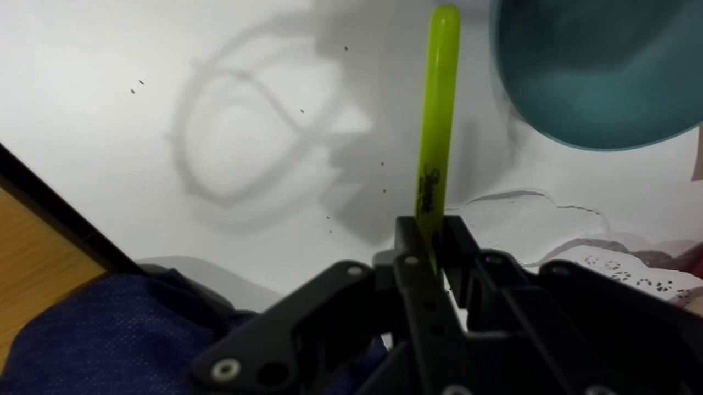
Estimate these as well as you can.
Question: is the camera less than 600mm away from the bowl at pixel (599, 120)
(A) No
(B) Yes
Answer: (B) Yes

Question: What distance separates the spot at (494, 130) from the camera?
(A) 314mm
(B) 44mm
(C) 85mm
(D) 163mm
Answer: (A) 314mm

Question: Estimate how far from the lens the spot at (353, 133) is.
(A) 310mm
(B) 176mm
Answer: (A) 310mm

